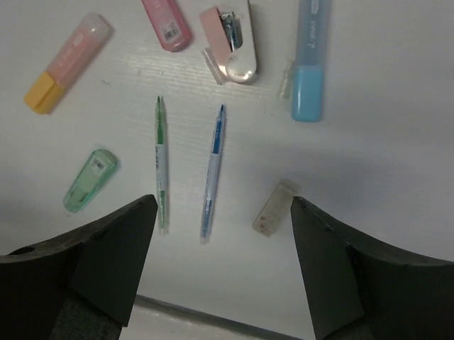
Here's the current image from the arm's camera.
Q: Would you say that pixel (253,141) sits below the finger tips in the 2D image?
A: no
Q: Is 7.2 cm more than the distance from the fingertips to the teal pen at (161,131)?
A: no
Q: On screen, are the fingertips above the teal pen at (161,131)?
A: no
